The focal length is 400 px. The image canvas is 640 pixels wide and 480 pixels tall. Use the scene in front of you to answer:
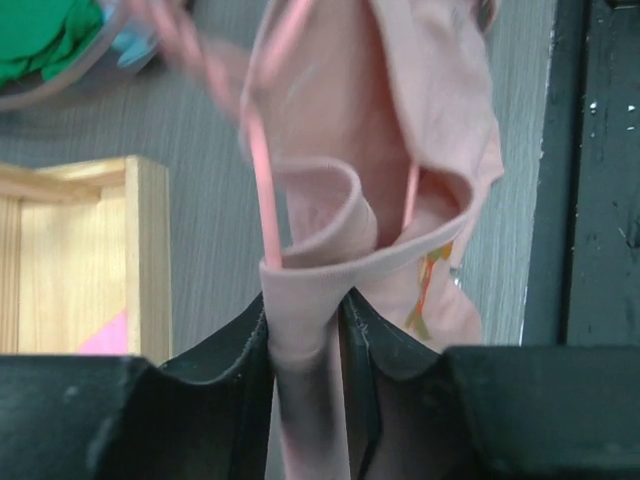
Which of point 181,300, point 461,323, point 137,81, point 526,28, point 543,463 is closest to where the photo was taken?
point 543,463

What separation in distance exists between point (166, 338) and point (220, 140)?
226mm

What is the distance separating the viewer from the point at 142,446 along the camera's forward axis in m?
0.037

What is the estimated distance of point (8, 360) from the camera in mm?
33

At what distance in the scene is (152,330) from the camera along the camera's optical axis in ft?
1.340

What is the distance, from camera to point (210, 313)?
42.8 centimetres

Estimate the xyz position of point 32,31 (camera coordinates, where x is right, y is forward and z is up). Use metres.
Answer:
(-0.344, 0.470, 0.249)

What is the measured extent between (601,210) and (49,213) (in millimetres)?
604

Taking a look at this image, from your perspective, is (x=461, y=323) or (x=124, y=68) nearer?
(x=461, y=323)

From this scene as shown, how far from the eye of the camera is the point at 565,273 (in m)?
0.348

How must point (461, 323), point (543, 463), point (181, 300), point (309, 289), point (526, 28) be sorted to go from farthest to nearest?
point (181, 300), point (526, 28), point (461, 323), point (309, 289), point (543, 463)

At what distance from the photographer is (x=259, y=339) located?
93 millimetres

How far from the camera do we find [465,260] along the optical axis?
364 millimetres

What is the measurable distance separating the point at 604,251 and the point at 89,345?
541mm

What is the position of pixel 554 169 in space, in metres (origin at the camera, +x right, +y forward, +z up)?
(0.215, 0.359, 0.065)

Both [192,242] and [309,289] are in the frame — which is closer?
[309,289]

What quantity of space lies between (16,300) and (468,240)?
537mm

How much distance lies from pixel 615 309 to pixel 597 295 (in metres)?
0.017

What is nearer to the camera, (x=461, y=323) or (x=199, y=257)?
(x=461, y=323)

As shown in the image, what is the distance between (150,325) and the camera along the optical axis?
40.6 cm

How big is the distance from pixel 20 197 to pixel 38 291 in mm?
124

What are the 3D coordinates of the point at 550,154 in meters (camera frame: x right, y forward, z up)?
(0.213, 0.361, 0.079)

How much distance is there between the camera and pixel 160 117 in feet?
1.530
